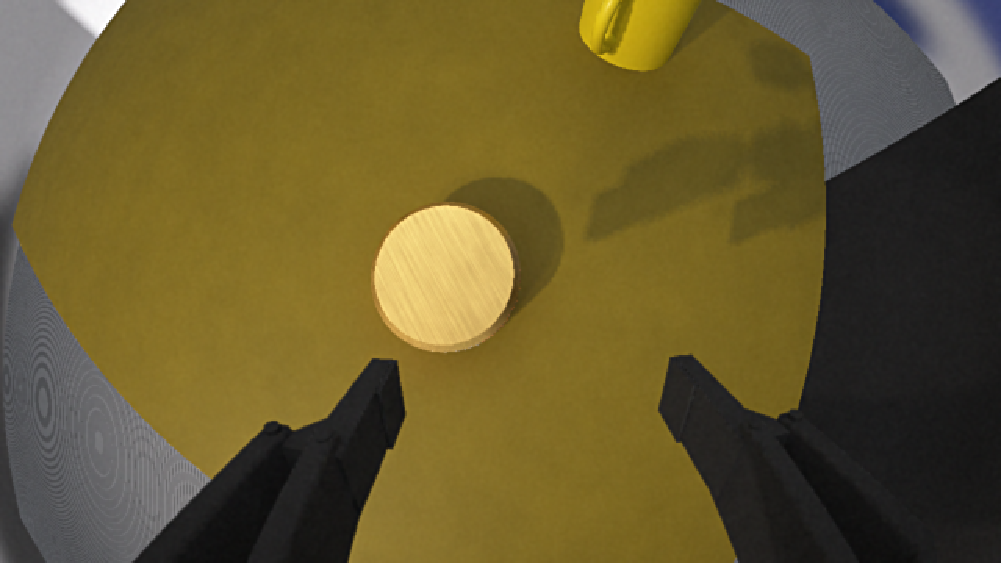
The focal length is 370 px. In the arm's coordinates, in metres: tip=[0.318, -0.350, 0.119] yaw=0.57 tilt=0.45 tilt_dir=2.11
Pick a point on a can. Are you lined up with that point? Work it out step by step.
Can: pixel (446, 277)
Where the gripper would land: (520, 365)
Gap right in the image: about -0.041 m
Gap up in the image: about 0.049 m
Image right, in the arm's axes = (cos(yaw), sin(yaw)) = (cos(0.57), sin(0.57)) = (0.842, 0.540)
Image up, in the arm's axes = (-sin(yaw), cos(yaw)) = (-0.540, 0.842)
Move = gap right * image right + gap up * image up = -0.041 * (0.842, 0.540) + 0.049 * (-0.540, 0.842) = (-0.061, 0.019) m
Goal = tip + move = (0.318, -0.350) + (-0.061, 0.019) = (0.257, -0.331) m
Length of the move = sqrt((-0.061)^2 + 0.019^2) = 0.064 m
Lined up (within 0.02 m)? 0.064 >= 0.02, so no
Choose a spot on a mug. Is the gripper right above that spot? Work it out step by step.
Mug: pixel (635, 30)
Where the gripper would land: (520, 365)
Gap right in the image: about 0.086 m
Gap up in the image: about 0.231 m
Image right, in the arm's axes = (cos(yaw), sin(yaw)) = (cos(0.57), sin(0.57)) = (0.842, 0.540)
Image up, in the arm's axes = (-sin(yaw), cos(yaw)) = (-0.540, 0.842)
Move = gap right * image right + gap up * image up = 0.086 * (0.842, 0.540) + 0.231 * (-0.540, 0.842) = (-0.052, 0.241) m
Goal = tip + move = (0.318, -0.350) + (-0.052, 0.241) = (0.266, -0.109) m
Length of the move = sqrt((-0.052)^2 + 0.241^2) = 0.247 m
Lined up (within 0.02 m)? 0.247 >= 0.02, so no
